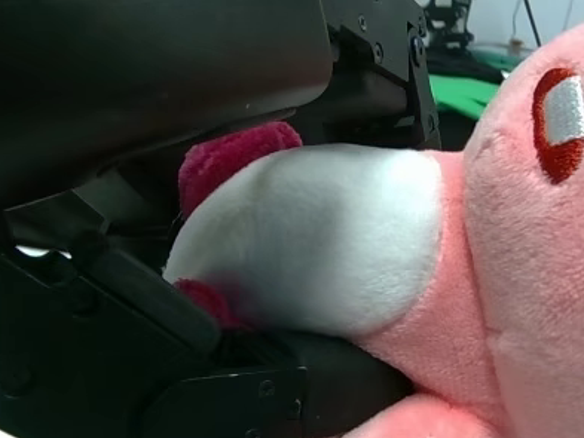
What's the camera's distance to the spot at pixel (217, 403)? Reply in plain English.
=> The depth is 9.3cm.
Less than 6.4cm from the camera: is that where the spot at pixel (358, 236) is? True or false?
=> False
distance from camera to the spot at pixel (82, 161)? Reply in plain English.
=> 6.9cm or so.
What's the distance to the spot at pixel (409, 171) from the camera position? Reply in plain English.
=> 10.7cm, roughly.
